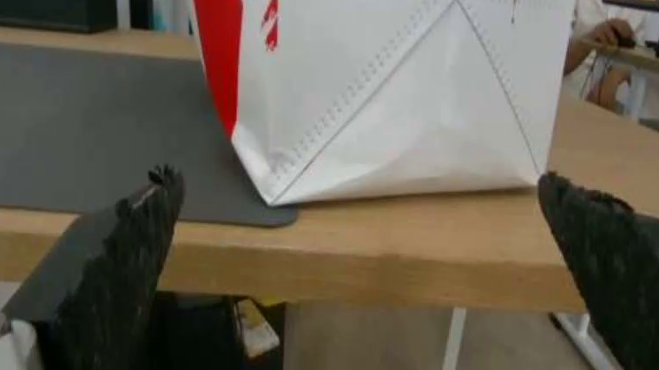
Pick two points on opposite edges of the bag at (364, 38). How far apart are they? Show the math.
Physical span ≈ 22.3 cm
Edges: (199, 38), (567, 38)
Span in pixels = 567 - 199 = 368 px
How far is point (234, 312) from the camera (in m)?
1.295
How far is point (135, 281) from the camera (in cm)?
9.5
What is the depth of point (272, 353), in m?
1.218
